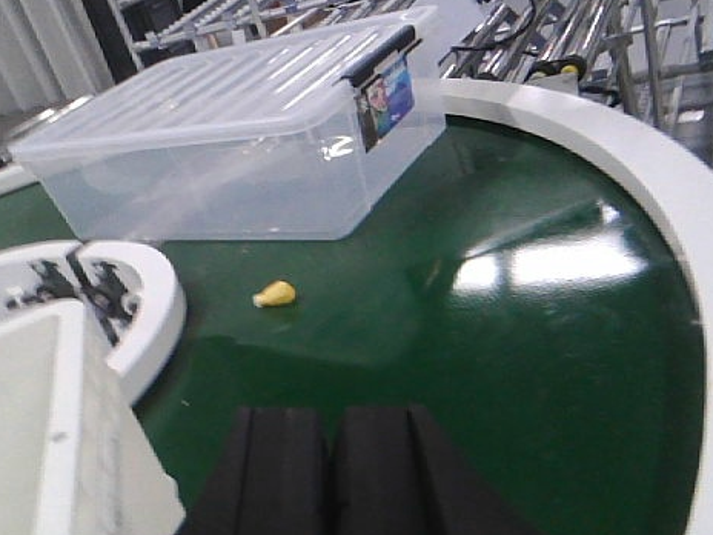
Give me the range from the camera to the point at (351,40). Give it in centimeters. Around 102.2 centimeters
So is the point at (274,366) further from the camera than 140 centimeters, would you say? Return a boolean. False
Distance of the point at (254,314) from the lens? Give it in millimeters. Around 810 millimeters
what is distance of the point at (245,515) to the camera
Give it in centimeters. Around 9.5 centimeters
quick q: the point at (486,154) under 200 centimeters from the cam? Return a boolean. True
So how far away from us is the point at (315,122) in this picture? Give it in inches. Around 32.0 inches
